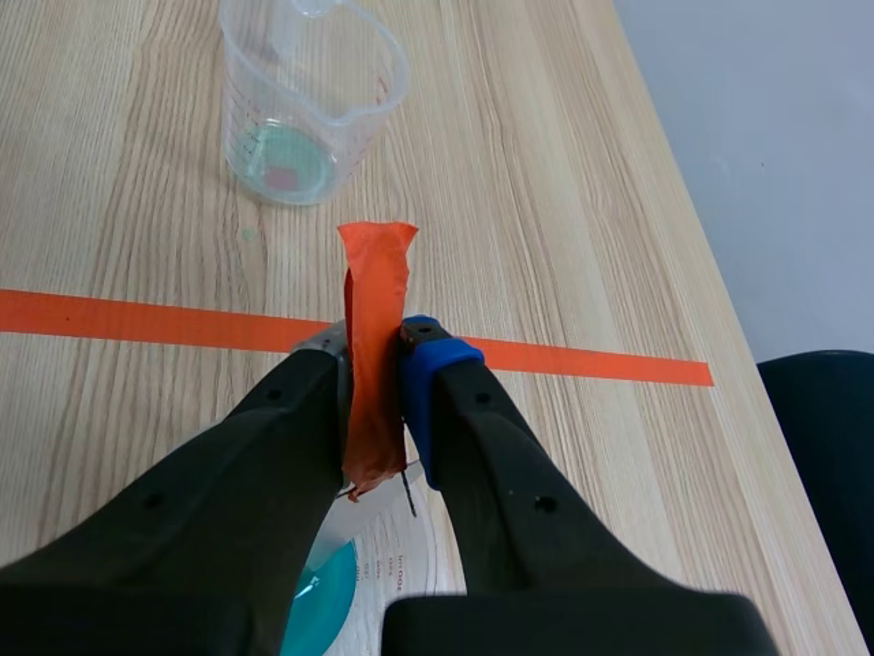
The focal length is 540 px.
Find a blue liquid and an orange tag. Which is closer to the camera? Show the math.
Blue liquid: pixel (325, 591), depth ~ 21.1 cm
Orange tag: pixel (374, 293), depth ~ 11.2 cm
Compare the depths: 11.2 < 21.1
Closer: orange tag
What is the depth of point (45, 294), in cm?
23.6
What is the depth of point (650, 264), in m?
0.447
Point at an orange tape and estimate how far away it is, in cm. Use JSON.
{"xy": [32, 313], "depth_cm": 23.0}
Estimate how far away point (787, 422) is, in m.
0.450
